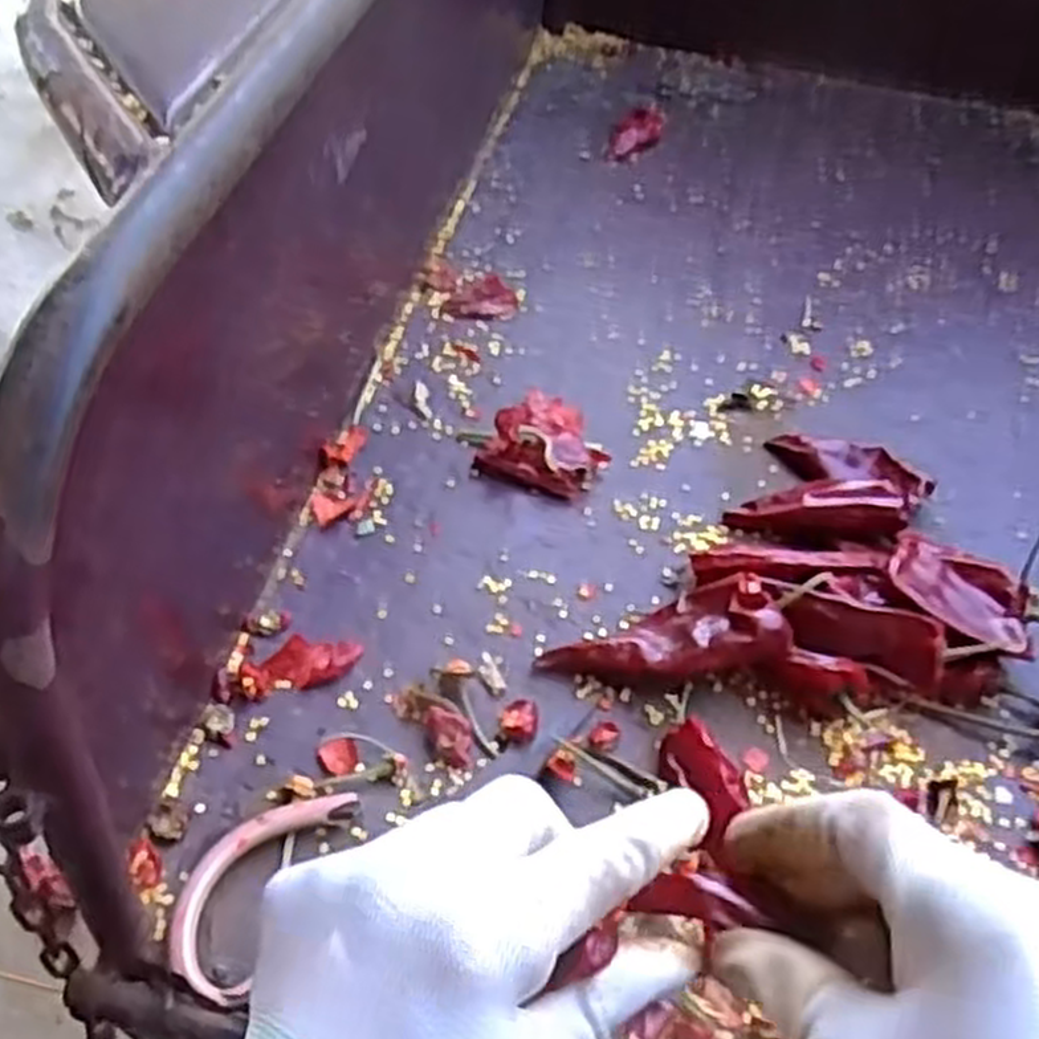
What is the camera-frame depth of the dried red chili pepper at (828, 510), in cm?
50.4
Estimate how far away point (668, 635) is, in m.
0.44
